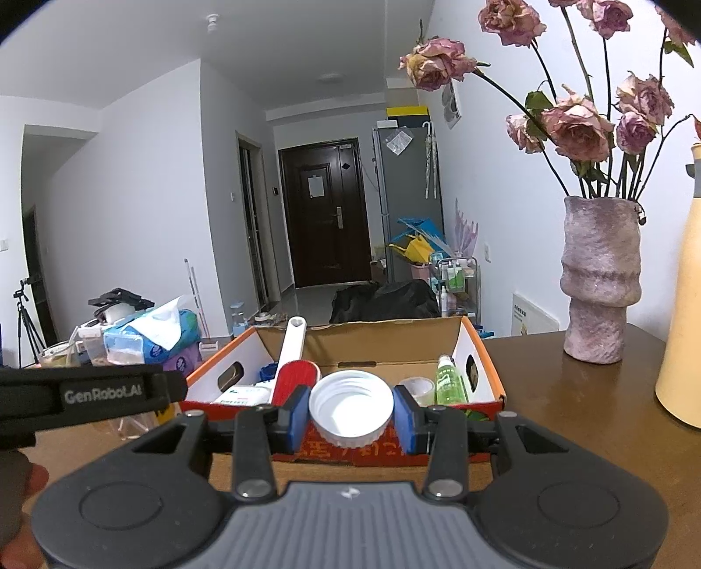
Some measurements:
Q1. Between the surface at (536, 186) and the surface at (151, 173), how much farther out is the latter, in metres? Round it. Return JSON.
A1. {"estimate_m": 1.3}

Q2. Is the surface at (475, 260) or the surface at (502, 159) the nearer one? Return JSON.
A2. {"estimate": "surface at (502, 159)"}

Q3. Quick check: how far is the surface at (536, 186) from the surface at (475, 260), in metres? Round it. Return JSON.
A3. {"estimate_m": 0.8}

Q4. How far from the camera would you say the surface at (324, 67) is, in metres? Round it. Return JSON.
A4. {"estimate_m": 2.8}

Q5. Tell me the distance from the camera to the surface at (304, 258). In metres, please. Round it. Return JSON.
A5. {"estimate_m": 4.7}

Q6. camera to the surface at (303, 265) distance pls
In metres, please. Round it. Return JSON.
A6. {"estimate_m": 4.7}

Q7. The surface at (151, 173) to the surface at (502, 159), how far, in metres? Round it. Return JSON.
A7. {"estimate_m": 2.8}

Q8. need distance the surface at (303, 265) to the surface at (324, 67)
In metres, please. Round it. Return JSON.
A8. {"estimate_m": 2.8}

